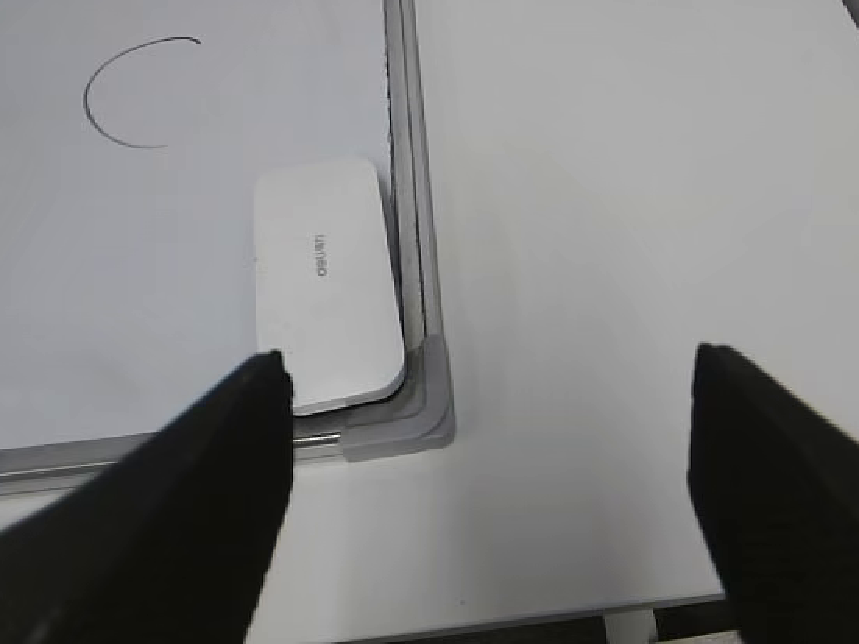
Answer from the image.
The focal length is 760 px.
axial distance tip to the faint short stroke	31.9 cm
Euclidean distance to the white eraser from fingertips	20.0 cm
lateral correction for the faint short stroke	Left
